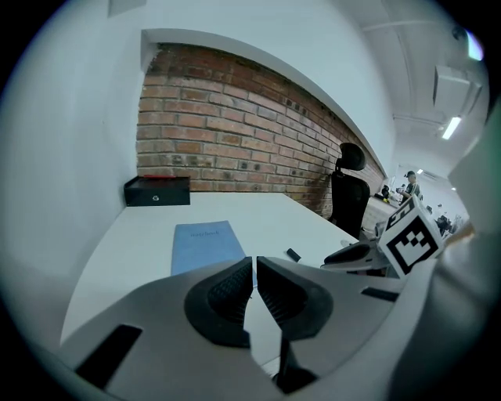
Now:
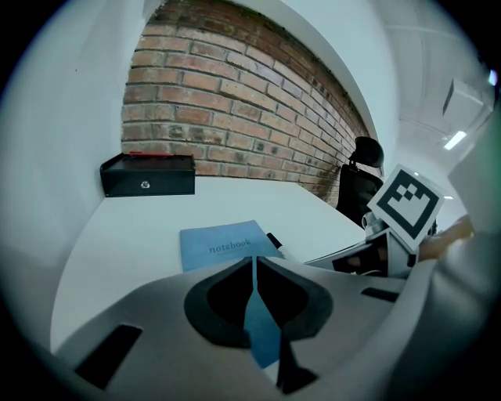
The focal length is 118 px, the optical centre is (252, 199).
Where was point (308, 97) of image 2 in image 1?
[284, 117]
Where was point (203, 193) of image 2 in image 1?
[197, 205]
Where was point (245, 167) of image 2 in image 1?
[233, 183]
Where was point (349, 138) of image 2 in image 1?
[335, 146]
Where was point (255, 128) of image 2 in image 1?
[238, 151]
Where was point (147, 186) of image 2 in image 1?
[157, 198]
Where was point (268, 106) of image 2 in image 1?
[246, 132]
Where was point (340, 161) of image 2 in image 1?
[329, 169]
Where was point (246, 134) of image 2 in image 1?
[231, 157]
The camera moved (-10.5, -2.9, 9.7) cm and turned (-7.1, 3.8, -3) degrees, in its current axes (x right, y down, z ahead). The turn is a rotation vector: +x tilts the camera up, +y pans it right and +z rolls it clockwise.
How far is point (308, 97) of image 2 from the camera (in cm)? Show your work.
In image 1: (284, 117)
Lens distortion: too large to triangulate
Estimated depth ≈ 44.2 cm
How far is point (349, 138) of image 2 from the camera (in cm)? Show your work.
In image 1: (335, 146)
Lens distortion: too large to triangulate
Estimated depth ≈ 76.7 cm
